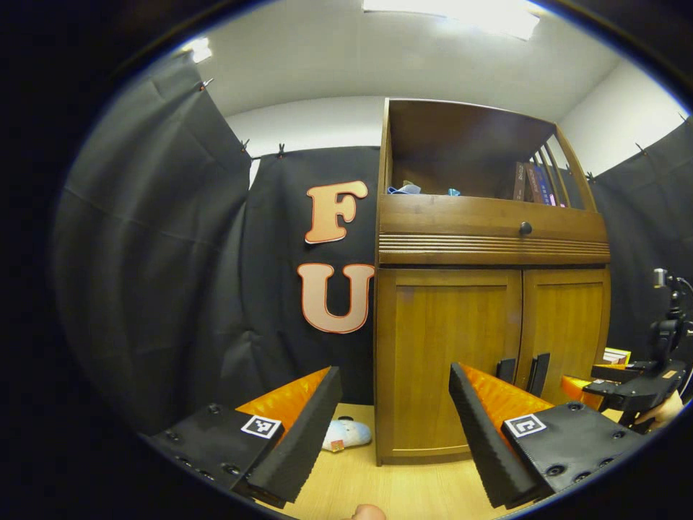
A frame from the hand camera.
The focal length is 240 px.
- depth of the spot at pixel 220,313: 30.2 inches.
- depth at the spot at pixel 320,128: 47.7 inches.
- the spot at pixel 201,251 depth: 28.5 inches.
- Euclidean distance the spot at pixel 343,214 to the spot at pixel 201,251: 23.3 inches.
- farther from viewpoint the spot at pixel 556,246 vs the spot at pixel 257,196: The spot at pixel 257,196.
